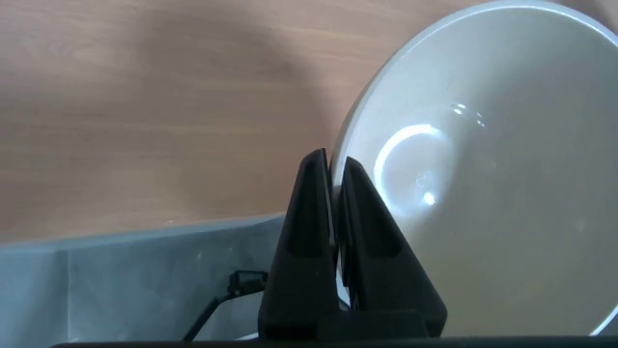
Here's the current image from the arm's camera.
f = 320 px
Identify whichever of the spot at pixel 112,294 and the spot at pixel 37,298 lies farther from the camera.
Options: the spot at pixel 37,298 | the spot at pixel 112,294
the spot at pixel 112,294
Identify whichever of the spot at pixel 53,317 and the spot at pixel 109,277 lies farther from the camera.
Options: the spot at pixel 53,317 | the spot at pixel 109,277
the spot at pixel 109,277
Identify whichever of the spot at pixel 230,303 and the spot at pixel 115,294 lies farther from the camera.
Options: the spot at pixel 230,303 | the spot at pixel 115,294
the spot at pixel 115,294
What is the distance between the camera and the spot at pixel 153,267?
Options: 33.9 in | 50.3 in
33.9 in
